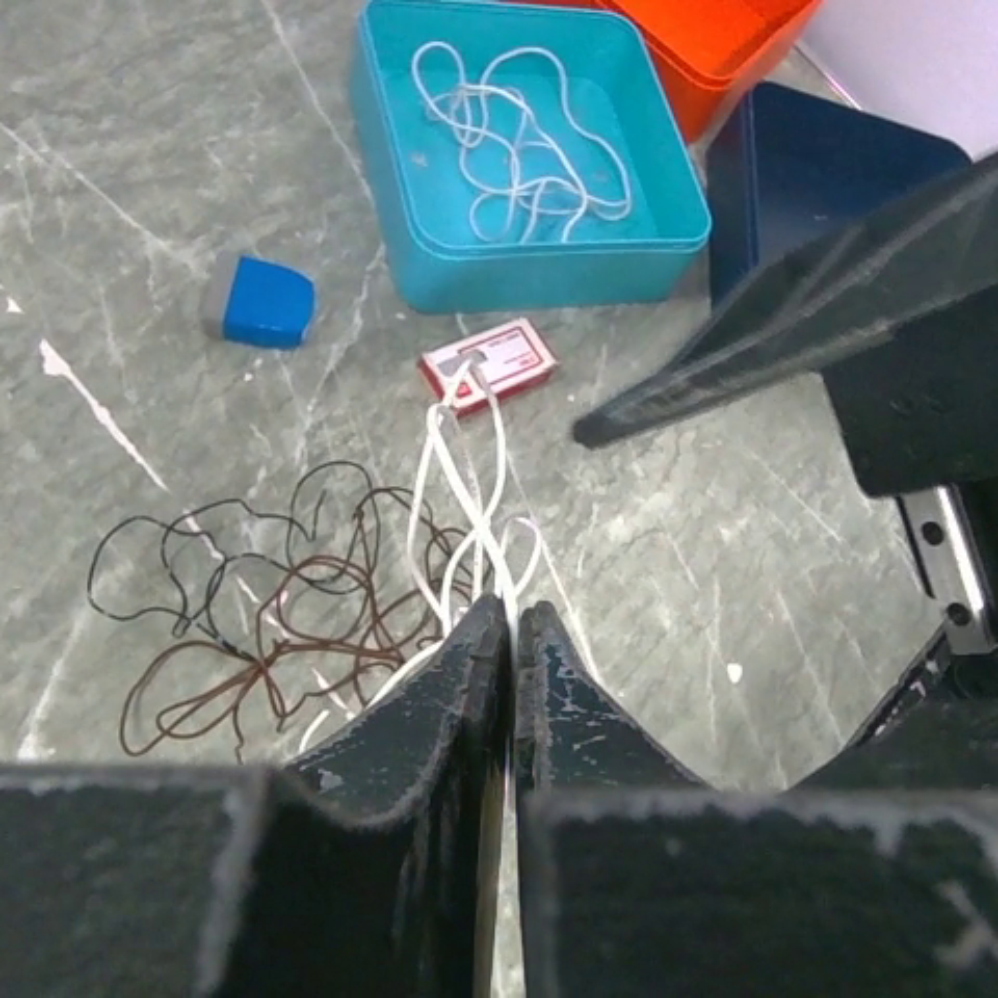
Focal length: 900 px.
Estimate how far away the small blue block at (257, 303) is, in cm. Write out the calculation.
Real size ≈ 4.6 cm
Edges: (247, 344), (269, 262)
Size in the image = sqrt((269 - 247)^2 + (344 - 262)^2) = 85 px
Distance = focal length * real size / size in the image = 900 * 4.6 / 85 = 48.7 cm
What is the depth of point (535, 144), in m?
0.586
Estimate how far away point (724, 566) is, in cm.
51.8
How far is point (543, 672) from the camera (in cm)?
10.6
